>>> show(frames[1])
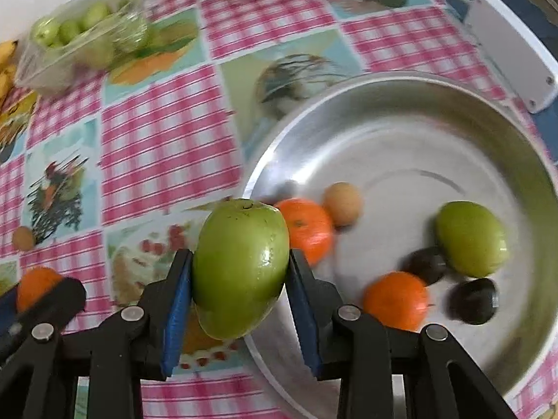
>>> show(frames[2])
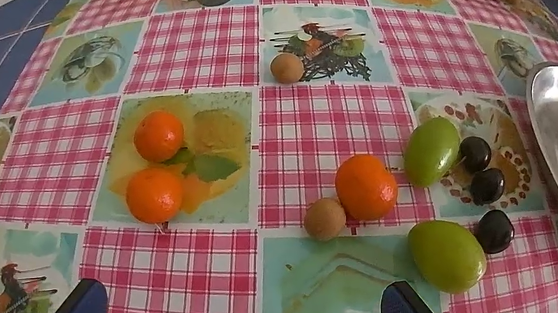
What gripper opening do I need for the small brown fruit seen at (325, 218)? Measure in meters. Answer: 0.024
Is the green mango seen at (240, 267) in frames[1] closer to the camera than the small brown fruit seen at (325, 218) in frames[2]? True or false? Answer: True
